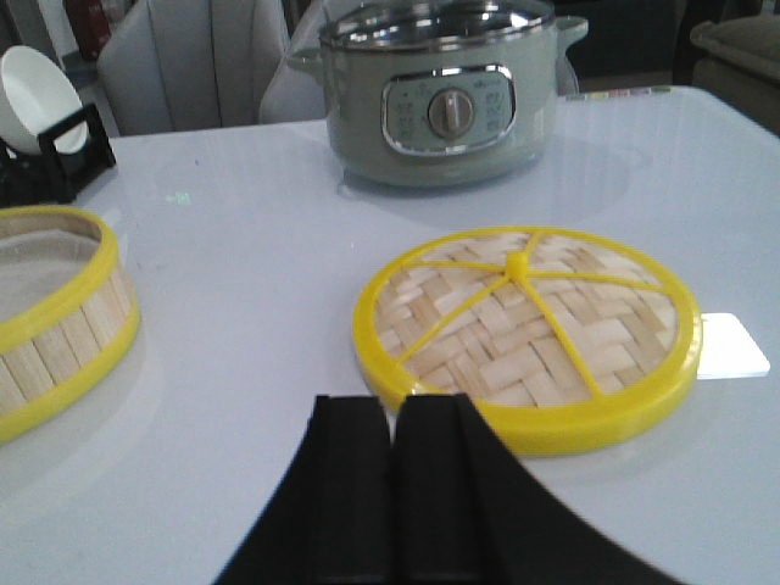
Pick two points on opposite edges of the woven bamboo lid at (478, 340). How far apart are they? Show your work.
True span ≈ 20.5 cm
Opposite edges: (355, 340), (701, 340)
Apparent span = 701 - 355 = 346 px
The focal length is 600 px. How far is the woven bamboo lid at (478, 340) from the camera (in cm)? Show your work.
Depth = focal length × true span / apparent span = 600 × 20.5 / 346 = 35.5 cm
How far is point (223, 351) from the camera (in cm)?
42.1
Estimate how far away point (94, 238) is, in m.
0.480
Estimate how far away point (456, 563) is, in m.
0.076
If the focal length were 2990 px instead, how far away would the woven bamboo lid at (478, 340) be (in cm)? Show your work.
Depth = focal length × true span / apparent span = 2990 × 20.5 / 346 = 177.2 cm
